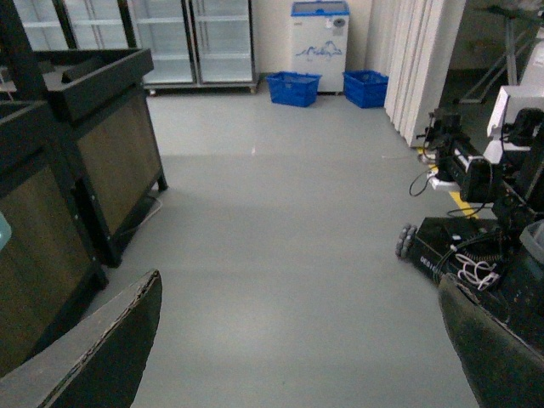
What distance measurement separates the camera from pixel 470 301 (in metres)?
0.09

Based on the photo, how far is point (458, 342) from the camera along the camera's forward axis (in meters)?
0.09

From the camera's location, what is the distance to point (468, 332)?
85 mm

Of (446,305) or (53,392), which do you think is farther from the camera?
(446,305)

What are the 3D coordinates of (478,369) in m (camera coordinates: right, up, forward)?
(0.051, -0.040, 0.083)

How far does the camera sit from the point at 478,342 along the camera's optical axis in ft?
0.27

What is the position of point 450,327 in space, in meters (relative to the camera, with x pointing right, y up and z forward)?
(0.050, -0.033, 0.094)

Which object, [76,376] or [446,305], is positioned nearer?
[76,376]

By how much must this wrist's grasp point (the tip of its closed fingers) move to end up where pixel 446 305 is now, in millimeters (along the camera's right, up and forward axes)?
(42, -5, -5)

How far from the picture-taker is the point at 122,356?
7.8cm

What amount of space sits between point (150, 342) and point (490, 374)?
0.09 m

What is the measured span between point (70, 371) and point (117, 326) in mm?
14

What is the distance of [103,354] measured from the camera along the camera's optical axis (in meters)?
0.07

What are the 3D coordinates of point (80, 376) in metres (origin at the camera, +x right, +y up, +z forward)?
(-0.037, -0.032, 0.064)

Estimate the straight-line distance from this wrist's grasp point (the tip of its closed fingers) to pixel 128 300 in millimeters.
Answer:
47

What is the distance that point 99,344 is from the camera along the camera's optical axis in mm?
69

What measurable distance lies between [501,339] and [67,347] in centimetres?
9.3

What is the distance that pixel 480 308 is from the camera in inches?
3.24

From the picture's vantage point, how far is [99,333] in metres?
0.07

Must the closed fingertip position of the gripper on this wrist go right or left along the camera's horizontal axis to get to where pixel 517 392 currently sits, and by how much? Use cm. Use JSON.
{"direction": "right", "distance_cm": 4.5}

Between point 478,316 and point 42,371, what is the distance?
0.10m
